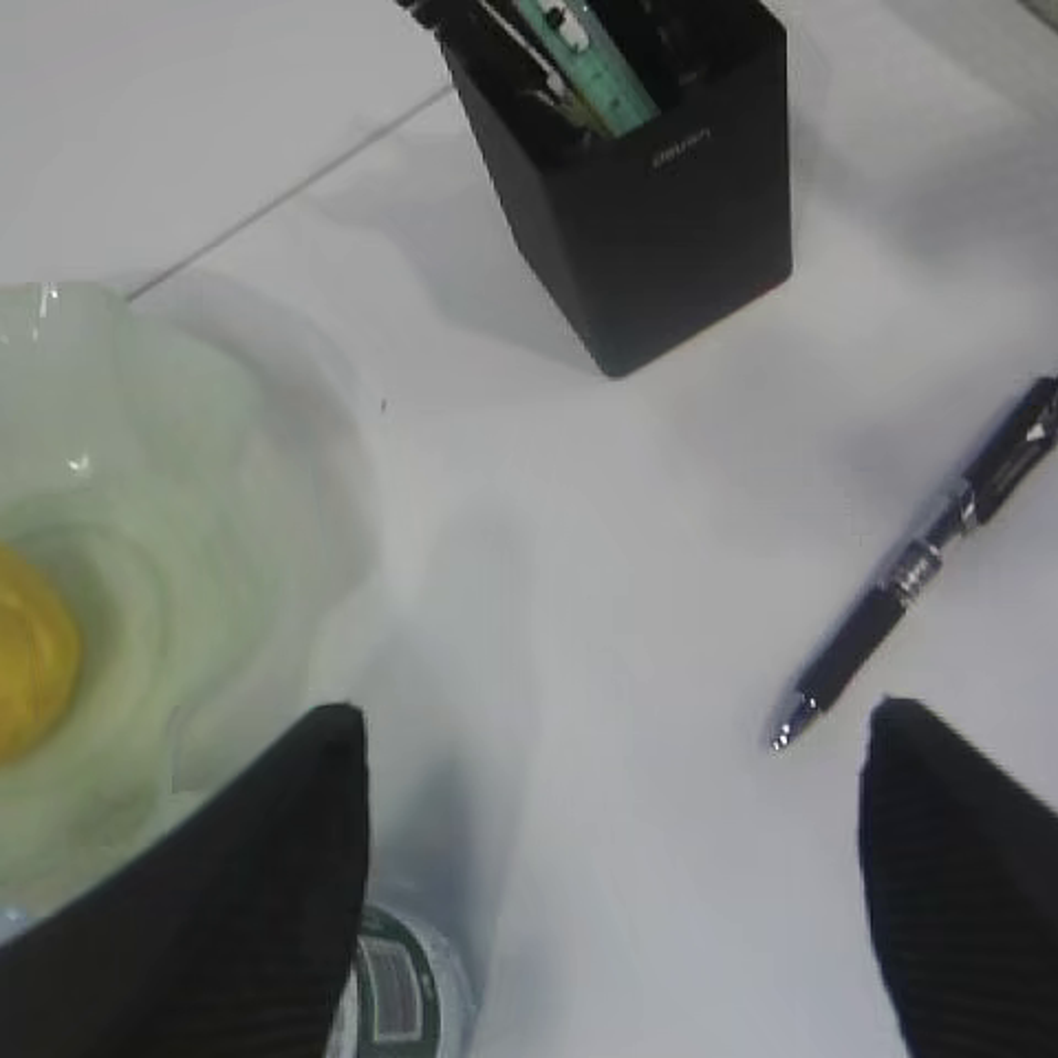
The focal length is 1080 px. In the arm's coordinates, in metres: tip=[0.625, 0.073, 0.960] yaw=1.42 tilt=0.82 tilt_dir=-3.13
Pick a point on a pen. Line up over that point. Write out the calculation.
Pen: pixel (1028, 435)
Going straight down, the gripper lands at: (722, 915)
Error right in the picture ≈ 0.096 m
Error up in the picture ≈ 0.133 m
Picture right, in the arm's axes = (cos(yaw), sin(yaw)) = (cos(1.42), sin(1.42)) = (0.150, 0.989)
Picture up, in the arm's axes = (-sin(yaw), cos(yaw)) = (-0.989, 0.150)
Move = error right · picture right + error up · picture up = 0.096 · (0.150, 0.989) + 0.133 · (-0.989, 0.150) = (-0.117, 0.115) m
Goal = tip + move = (0.625, 0.073) + (-0.117, 0.115) = (0.508, 0.188) m
Distance to move = √((-0.117)² + 0.115²) = 0.164 m
Lined up already (within 0.02 m)? 0.164 ≥ 0.02, so no
